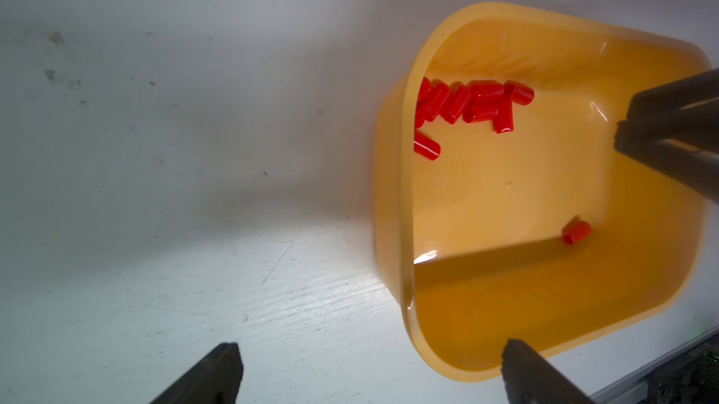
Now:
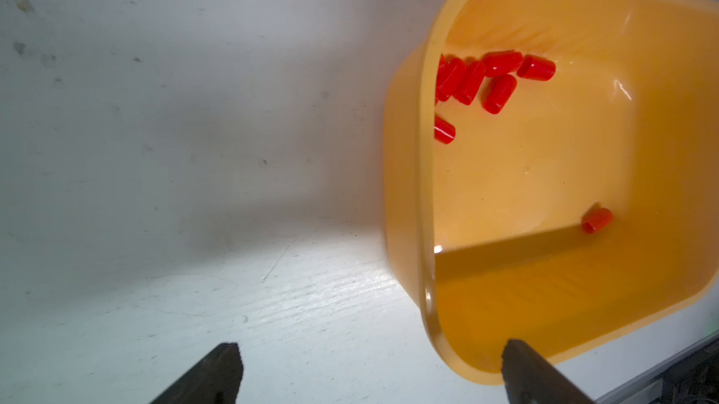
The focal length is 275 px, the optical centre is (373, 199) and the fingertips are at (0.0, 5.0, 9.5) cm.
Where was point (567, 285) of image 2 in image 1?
[547, 291]
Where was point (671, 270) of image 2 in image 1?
[644, 278]
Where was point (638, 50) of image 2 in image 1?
[609, 78]
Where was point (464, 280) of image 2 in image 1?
[449, 286]
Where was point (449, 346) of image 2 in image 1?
[428, 341]
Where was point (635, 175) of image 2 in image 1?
[612, 190]
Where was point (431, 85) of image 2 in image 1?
[411, 107]
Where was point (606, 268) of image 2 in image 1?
[584, 277]
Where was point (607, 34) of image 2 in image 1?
[579, 65]
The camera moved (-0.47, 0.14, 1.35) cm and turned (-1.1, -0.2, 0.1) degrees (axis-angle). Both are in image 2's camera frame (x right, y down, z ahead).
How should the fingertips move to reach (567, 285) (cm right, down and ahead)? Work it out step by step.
In image 1: (547, 291)
Lens distortion: small
With the camera's turn undone = (547, 291) rotated by (1.1, 0.2, -0.1) degrees = (547, 285)
Parallax in x = 547 - 567 = -20 px
Pixels from centre = 547 - 373 = 174 px
Depth = (focal length · move right - pixels from centre · move ahead) / parallax = (275 · (-0.47) - 174 · 1.35) / (-20) = (-129.25 - 234.9) / (-20) = -364.15 / (-20) = 18.2 cm
Right of the camera ≈ 12.9 cm
Down from the camera ≈ 5.4 cm
From the fingertips = (right, down, depth) - fingertips = (12.9, 5.4, 18.2) - (0.0, 5.0, 9.5) = (12.9, 0.4, 8.7) cm
Between the fingers? no
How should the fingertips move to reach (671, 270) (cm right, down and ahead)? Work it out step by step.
In image 1: (644, 278)
Lens distortion: small
With the camera's turn undone = (644, 278) rotated by (1.1, 0.2, -0.1) degrees = (645, 272)
Parallax in x = 645 - 671 = -26 px
Pixels from centre = 645 - 373 = 272 px
Depth = (focal length · move right - pixels from centre · move ahead) / parallax = (275 · (-0.47) - 272 · 1.35) / (-26) = (-129.25 - 367.2) / (-26) = -496.45 / (-26) = 19.1 cm
Right of the camera ≈ 20.8 cm
Down from the camera ≈ 4.7 cm
From the fingertips = (right, down, depth) - fingertips = (20.8, 4.7, 19.1) - (0.0, 5.0, 9.5) = (20.8, -0.3, 9.6) cm
Between the fingers? no
